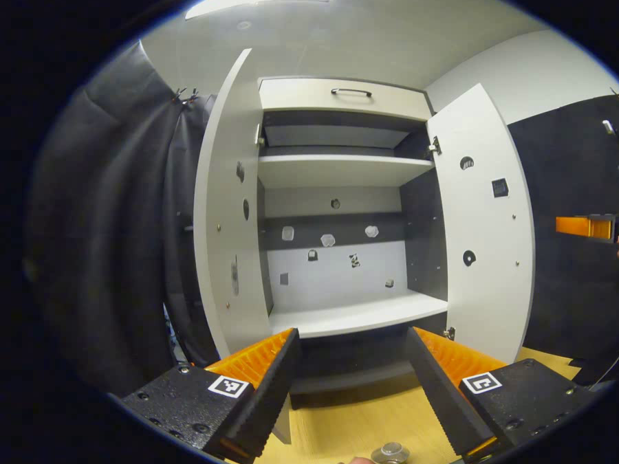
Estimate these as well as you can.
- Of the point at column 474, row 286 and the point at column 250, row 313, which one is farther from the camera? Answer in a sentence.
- The point at column 474, row 286 is further away.
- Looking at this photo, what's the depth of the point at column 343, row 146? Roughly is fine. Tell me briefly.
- Estimated at 764 mm.
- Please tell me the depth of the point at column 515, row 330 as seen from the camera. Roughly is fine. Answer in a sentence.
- That's 234 mm.
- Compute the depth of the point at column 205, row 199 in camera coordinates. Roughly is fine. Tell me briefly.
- 198 mm.
